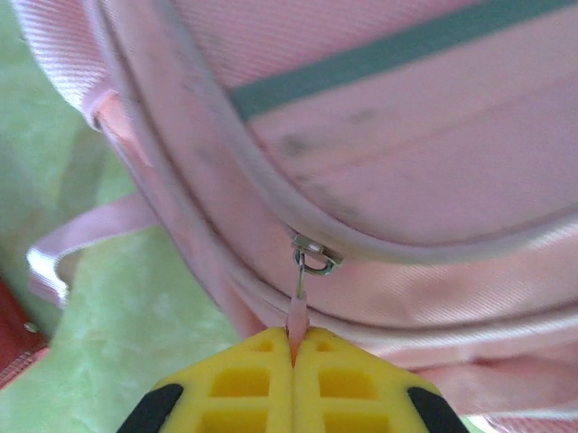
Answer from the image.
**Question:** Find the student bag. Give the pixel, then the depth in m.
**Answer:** (406, 135), 0.10 m

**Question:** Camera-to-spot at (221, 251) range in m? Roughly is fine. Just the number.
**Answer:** 0.12

